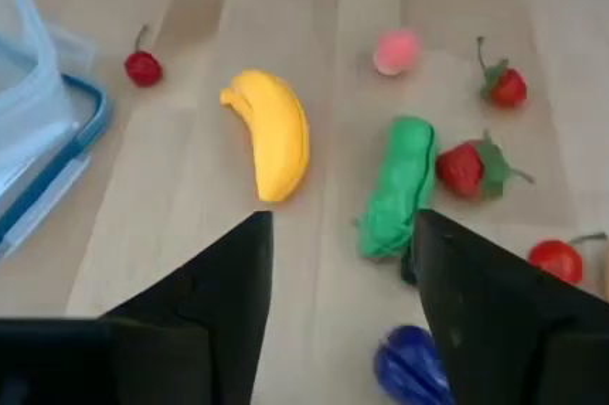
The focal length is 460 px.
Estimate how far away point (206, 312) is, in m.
0.063
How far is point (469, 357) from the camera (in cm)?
7.2
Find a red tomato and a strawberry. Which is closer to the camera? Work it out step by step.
Red tomato: pixel (553, 255), depth ~ 22.6 cm
Strawberry: pixel (503, 91), depth ~ 28.6 cm
Compare the depths: 22.6 < 28.6
Closer to the camera: red tomato
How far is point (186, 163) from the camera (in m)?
0.296
